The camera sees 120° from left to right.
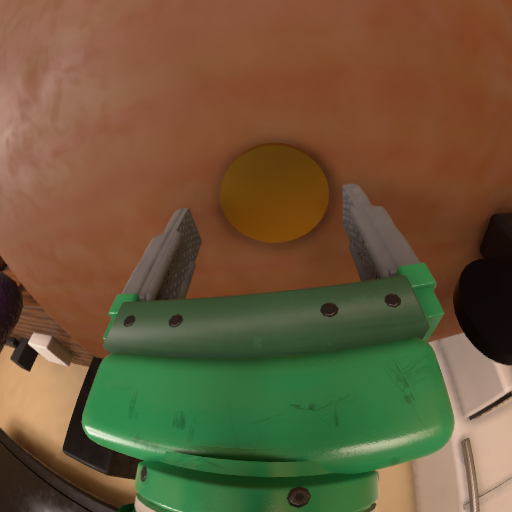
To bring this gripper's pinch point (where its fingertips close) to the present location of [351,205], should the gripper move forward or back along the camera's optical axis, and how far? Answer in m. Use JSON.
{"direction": "back", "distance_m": 0.031}

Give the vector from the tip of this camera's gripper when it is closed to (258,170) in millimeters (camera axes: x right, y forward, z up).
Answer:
(-5, -7, 26)

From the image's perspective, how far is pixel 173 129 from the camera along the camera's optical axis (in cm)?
13.5

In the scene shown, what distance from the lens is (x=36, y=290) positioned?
0.862 feet

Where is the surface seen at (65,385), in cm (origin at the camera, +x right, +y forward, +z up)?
(-139.4, 123.4, -94.8)

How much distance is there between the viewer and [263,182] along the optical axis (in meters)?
0.15

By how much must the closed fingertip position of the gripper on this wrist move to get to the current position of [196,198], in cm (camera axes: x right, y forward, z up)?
(-4.9, 1.6, 1.5)

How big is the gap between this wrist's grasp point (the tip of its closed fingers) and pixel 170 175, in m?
0.07

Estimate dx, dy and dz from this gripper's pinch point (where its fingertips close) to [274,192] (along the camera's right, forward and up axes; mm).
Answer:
(5, 3, 15)

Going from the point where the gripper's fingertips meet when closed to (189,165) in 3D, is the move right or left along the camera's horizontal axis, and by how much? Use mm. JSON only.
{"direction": "left", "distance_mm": 51}

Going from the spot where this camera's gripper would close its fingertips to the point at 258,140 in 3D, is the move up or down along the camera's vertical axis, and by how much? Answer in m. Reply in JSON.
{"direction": "up", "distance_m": 0.045}

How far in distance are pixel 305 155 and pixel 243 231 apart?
0.227ft

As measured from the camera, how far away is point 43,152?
137 mm

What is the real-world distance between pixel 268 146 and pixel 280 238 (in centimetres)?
6.8

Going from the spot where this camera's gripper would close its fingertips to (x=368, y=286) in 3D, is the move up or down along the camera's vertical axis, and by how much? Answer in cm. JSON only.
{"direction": "down", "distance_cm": 3.5}

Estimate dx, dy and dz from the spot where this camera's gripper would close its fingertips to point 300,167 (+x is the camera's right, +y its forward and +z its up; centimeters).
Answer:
(2.0, -0.9, 2.8)

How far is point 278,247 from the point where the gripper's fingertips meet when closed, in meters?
0.05

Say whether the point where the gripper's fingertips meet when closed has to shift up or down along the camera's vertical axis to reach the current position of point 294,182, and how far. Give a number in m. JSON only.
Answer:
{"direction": "up", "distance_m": 0.020}

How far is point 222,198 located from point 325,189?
0.07 metres

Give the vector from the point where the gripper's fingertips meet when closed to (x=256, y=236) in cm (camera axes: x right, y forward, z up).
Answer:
(-0.7, 2.6, -1.2)
